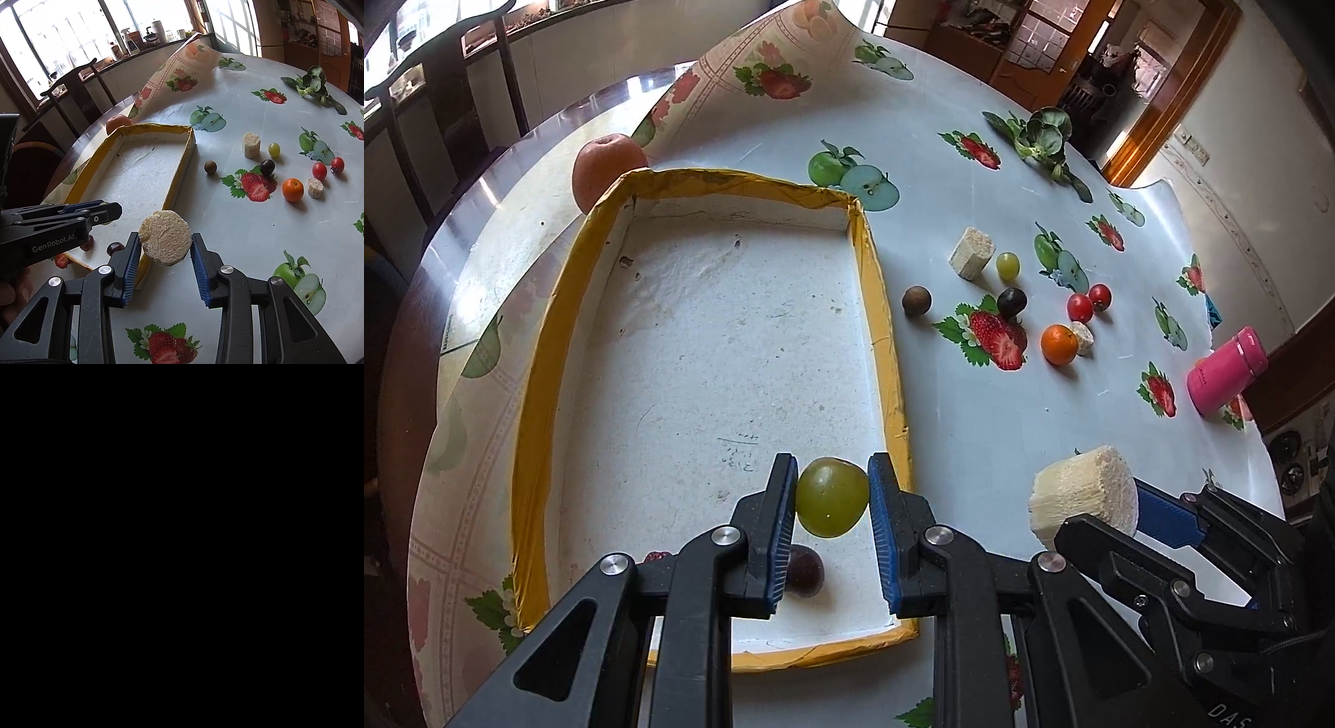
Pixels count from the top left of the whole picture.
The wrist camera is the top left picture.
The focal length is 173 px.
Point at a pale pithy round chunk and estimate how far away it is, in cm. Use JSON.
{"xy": [164, 241], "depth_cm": 10.9}
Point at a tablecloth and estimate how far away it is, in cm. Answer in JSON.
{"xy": [244, 232], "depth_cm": 20.9}
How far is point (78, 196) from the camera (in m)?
0.306
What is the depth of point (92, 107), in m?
1.058
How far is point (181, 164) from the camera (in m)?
0.261
